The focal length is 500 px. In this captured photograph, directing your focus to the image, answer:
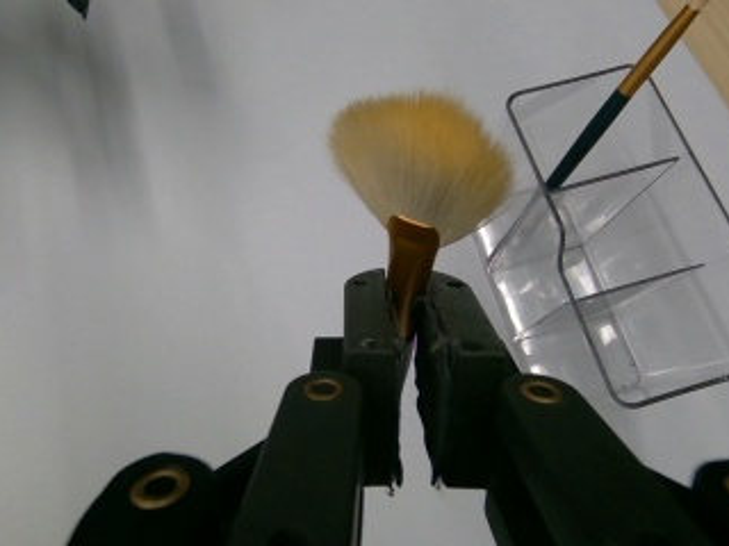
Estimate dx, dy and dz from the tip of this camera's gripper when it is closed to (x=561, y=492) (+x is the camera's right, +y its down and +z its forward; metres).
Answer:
(0.015, 0.015, -0.060)

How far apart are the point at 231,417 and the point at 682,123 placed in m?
0.329

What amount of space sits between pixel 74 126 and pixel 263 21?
145 mm

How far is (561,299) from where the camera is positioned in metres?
0.200

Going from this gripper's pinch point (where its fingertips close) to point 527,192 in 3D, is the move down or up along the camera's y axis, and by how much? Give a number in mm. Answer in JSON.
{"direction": "up", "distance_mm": 42}

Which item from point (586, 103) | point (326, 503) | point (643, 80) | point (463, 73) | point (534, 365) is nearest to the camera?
point (326, 503)

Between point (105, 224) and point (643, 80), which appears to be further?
point (105, 224)

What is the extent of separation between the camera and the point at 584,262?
28.3 cm

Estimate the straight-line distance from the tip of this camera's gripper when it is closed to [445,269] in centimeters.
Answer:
17.6

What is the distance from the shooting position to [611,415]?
260mm

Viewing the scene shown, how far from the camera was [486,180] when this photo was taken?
9.9 centimetres

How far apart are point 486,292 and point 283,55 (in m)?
0.206

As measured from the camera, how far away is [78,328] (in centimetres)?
27.5

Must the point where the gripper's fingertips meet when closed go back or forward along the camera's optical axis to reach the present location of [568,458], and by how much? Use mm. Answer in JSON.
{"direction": "back", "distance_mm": 55}

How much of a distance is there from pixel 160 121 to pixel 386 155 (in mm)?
266

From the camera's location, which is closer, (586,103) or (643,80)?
(643,80)

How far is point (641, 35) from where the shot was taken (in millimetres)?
337

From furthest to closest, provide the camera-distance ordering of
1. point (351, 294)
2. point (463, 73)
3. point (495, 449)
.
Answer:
point (463, 73)
point (351, 294)
point (495, 449)

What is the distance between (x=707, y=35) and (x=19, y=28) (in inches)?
19.64

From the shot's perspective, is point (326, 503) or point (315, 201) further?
point (315, 201)

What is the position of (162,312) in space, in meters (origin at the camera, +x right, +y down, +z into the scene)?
(-0.115, 0.023, 0.277)

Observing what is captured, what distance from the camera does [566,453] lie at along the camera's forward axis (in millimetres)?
58

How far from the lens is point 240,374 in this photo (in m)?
0.267

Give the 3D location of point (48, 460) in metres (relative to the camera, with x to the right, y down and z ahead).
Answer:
(-0.166, 0.099, 0.254)

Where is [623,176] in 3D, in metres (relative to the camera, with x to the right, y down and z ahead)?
(0.101, -0.038, 0.195)

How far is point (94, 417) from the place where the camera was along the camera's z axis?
26.0cm
